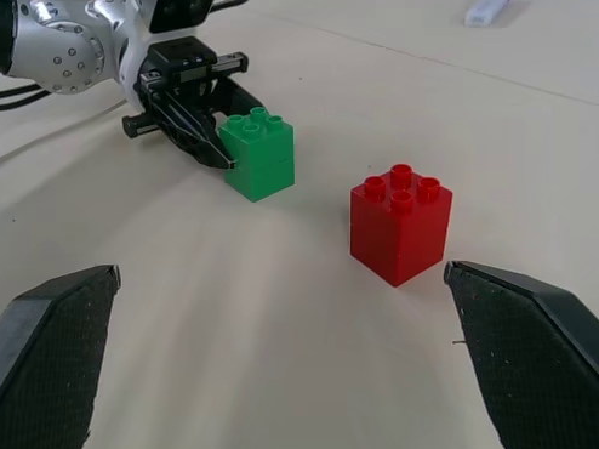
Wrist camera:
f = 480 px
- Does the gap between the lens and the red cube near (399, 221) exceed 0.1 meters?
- Yes.
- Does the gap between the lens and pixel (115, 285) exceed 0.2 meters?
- No.
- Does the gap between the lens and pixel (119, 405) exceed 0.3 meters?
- No.
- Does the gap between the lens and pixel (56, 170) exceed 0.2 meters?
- Yes.
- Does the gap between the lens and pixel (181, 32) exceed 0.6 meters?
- No.
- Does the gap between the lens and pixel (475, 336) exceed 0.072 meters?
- Yes.
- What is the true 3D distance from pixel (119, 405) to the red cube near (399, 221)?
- 0.132 meters.
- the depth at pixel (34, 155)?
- 0.352 meters.
